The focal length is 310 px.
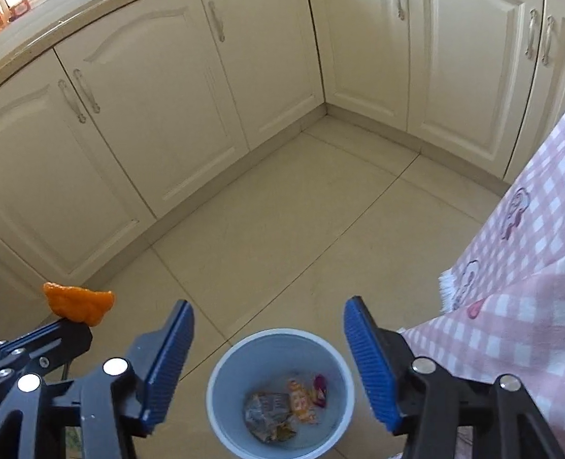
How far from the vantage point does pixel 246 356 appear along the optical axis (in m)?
0.551

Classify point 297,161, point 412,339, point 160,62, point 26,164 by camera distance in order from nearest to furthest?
point 412,339, point 26,164, point 160,62, point 297,161

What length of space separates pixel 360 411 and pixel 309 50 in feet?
4.004

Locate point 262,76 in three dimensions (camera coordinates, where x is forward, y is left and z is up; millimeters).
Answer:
(1012, 67, 539)

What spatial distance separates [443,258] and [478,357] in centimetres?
77.0

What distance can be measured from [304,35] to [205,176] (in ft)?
2.164

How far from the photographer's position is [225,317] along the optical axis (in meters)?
0.856

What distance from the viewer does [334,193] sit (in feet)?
3.516

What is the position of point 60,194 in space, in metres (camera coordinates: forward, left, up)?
(0.721, 0.627, 0.099)

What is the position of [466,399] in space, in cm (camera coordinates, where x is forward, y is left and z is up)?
(6.4, -5.0, -4.6)

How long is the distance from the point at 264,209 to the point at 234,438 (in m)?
0.760

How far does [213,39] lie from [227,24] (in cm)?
6.7

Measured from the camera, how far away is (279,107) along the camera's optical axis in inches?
45.35

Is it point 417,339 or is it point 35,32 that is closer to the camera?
point 417,339

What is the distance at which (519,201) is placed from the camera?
0.243 metres

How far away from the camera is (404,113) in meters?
1.037

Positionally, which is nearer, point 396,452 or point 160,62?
point 396,452

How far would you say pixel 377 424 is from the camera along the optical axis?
0.605m

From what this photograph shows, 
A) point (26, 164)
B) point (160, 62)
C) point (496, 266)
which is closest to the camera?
point (496, 266)

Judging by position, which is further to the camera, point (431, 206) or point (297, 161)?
point (297, 161)

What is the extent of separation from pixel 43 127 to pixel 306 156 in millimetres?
938

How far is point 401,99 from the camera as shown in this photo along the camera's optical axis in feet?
3.286

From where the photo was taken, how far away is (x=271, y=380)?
655mm
